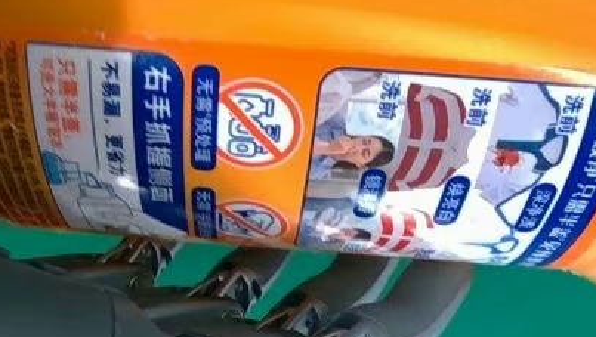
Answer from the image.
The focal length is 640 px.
Input: Work out how far the bottle near (x=435, y=14) is from the camera's viewpoint. Tell me briefly.
Output: That's 11.2 centimeters.
Input: camera to pixel (x=173, y=12) distance pls
Tell me briefly.
Output: Looks like 11.0 centimeters.
Input: depth of pixel (x=377, y=50)
Tell me briefly.
Output: 11.1 centimeters from the camera.
Input: What's the distance from my viewpoint to pixel (x=559, y=65)? Tell me briefly.
Output: It's roughly 11.3 centimeters from the lens.
Input: Pixel (x=352, y=43) — depth? Tell me briefly.
Output: I'd estimate 11.1 centimeters.
Input: If I drew a straight line from pixel (x=559, y=65) to the bottle near (x=435, y=14), how long would it be? Tell me briefly.
Output: 2.3 centimeters
